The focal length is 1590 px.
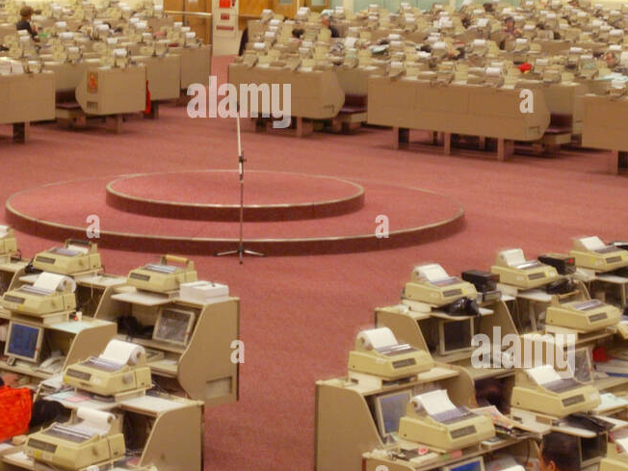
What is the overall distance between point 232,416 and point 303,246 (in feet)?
16.3

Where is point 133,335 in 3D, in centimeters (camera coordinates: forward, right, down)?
(1028, -117, 65)

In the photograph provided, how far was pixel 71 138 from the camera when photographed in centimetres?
2167

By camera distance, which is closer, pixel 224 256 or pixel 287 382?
pixel 287 382

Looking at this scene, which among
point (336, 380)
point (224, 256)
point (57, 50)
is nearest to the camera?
point (336, 380)

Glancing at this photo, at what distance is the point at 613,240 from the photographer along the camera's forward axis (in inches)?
606

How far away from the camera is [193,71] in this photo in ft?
82.1

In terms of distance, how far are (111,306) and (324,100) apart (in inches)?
465

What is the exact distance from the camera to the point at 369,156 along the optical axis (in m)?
20.5

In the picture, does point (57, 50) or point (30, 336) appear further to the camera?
point (57, 50)

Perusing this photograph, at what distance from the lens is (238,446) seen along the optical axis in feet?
31.0

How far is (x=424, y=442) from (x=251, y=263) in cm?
709

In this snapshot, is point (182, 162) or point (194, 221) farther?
point (182, 162)

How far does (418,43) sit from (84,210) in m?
12.9

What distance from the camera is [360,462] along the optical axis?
8013 mm

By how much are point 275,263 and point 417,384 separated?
20.1ft

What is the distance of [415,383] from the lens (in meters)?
8.43

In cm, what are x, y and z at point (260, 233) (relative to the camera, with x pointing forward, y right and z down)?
(1521, -51, -2)

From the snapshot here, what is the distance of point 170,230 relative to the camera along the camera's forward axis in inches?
599

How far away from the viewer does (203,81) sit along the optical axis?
1000 inches

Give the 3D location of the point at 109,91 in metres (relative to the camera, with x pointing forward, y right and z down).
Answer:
(21.94, -2.85, -2.01)

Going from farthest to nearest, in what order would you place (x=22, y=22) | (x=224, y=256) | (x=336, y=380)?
1. (x=22, y=22)
2. (x=224, y=256)
3. (x=336, y=380)

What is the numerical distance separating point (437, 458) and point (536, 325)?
125 inches
